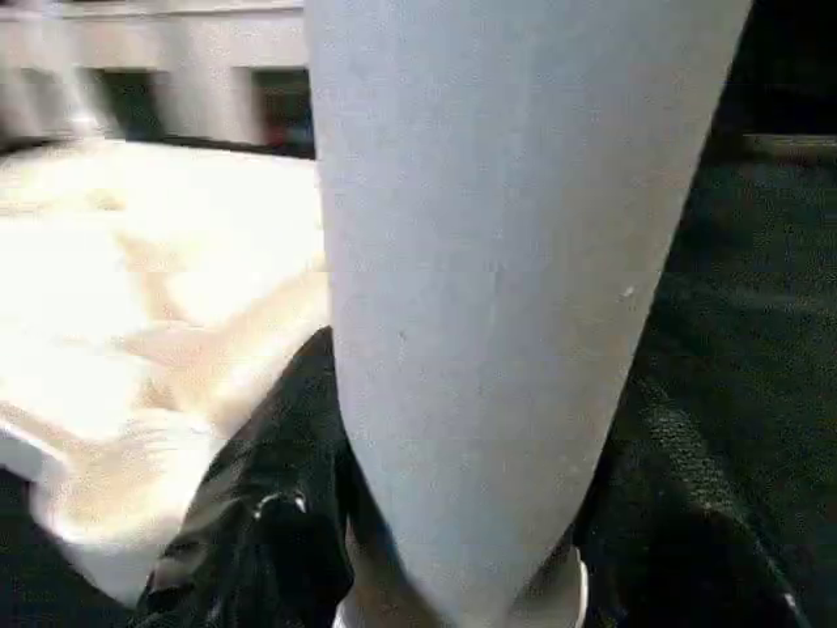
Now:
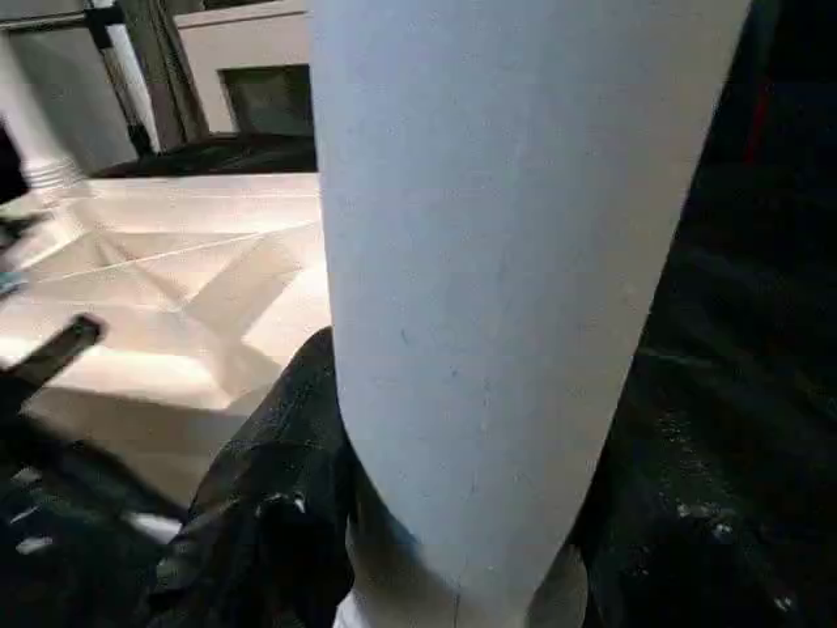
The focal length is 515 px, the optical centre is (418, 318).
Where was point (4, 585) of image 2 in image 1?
out of view
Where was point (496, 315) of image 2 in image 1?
moved
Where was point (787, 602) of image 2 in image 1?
on the gripper
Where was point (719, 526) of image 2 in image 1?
on the gripper
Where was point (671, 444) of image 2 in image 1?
on the gripper
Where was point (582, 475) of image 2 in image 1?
on the gripper
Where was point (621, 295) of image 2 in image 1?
on the gripper
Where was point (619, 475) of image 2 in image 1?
on the gripper
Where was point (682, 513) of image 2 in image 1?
on the gripper
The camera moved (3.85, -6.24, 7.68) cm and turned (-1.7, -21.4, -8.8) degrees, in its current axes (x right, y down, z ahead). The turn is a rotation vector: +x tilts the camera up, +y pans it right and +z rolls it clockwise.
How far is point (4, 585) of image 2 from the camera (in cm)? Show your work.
In image 1: out of view, so can't triangulate
Depth by eye ≈ 18.1 cm
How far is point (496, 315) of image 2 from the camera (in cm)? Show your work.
In image 1: it moved, so can't triangulate
Depth by eye ≈ 5.1 cm
